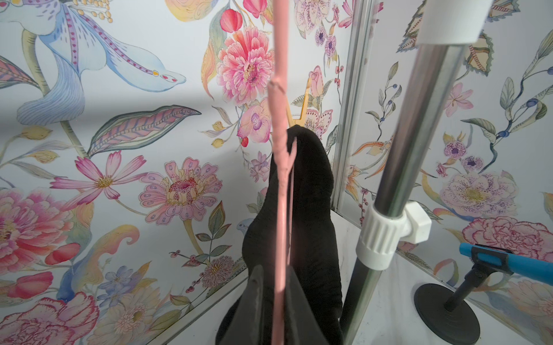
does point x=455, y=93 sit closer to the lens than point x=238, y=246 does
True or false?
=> True.
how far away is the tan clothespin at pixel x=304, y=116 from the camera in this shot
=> Approximately 502 mm.
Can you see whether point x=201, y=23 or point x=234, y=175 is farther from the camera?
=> Point x=234, y=175.
